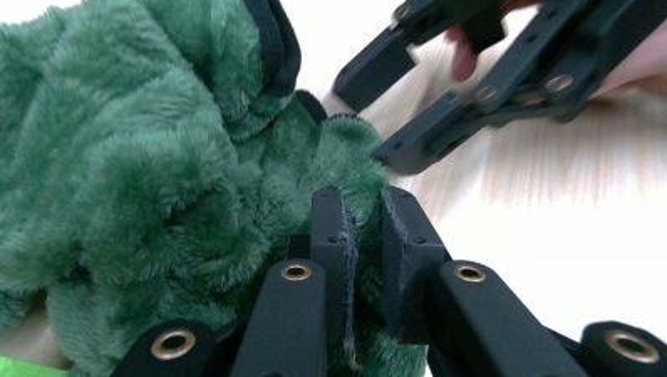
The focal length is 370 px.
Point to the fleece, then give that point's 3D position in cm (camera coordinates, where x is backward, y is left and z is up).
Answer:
(139, 160), at (-7.2, 3.9, 0.6)

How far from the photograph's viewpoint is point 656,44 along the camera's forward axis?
0.149m

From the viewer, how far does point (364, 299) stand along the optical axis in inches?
3.75

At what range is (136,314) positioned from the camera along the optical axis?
0.268 feet

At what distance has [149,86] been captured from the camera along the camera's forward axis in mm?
81

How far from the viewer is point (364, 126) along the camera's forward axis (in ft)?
0.505

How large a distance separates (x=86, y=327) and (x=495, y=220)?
0.522 ft

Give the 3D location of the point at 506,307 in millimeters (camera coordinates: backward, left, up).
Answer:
(-60, -29, -20)

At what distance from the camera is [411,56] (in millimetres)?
174

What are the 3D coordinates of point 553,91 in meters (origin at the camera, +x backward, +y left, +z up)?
(-0.118, -0.071, 0.031)

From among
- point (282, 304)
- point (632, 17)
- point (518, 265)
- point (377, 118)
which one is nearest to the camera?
point (282, 304)

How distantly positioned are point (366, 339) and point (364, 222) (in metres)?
0.032

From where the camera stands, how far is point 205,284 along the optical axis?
8.6 centimetres

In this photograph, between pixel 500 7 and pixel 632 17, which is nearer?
pixel 632 17

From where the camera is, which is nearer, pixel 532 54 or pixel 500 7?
pixel 532 54

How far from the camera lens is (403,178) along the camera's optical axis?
0.179 meters

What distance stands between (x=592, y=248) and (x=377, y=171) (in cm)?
11.2

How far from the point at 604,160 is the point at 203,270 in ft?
0.696
